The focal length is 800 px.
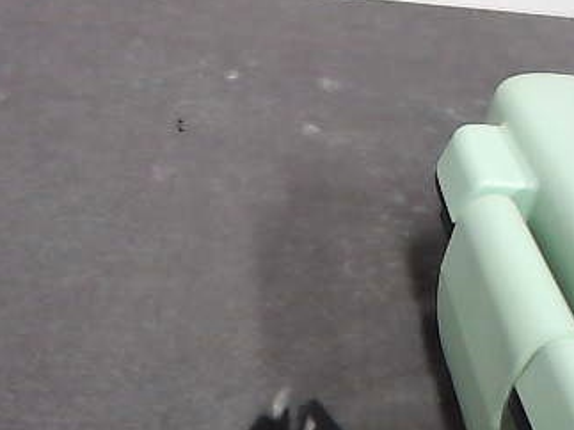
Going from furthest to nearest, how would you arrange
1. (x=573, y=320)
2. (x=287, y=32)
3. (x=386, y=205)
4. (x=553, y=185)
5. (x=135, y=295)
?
(x=287, y=32), (x=386, y=205), (x=135, y=295), (x=553, y=185), (x=573, y=320)

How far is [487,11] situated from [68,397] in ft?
1.809

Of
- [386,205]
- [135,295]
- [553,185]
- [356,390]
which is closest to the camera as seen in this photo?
[553,185]

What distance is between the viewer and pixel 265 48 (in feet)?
1.866

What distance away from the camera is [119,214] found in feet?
1.214

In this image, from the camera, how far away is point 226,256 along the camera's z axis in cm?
35.2

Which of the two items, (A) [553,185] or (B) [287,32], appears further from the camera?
(B) [287,32]

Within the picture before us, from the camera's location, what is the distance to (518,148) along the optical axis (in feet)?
0.967

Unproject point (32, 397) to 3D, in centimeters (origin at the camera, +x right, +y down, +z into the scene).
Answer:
(-8.5, 6.1, 27.1)

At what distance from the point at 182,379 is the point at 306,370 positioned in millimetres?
46

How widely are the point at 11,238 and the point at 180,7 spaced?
12.80 inches

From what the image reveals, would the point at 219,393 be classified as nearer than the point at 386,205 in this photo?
Yes

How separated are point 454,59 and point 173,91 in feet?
0.733

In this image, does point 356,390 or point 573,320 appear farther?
point 356,390

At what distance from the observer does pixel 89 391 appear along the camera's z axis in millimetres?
276

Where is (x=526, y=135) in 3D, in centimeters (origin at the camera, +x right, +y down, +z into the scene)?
(8.8, -2.9, 29.6)

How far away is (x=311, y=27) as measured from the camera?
2.023ft

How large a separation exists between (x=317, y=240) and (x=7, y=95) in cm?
20.6

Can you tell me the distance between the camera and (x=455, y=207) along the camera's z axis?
0.939 ft

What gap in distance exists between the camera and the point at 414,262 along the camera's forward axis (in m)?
0.367

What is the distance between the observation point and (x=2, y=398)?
0.269m

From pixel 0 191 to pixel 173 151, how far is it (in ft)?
0.300

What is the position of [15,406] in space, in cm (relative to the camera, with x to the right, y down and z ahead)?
(-9.0, 6.3, 26.6)
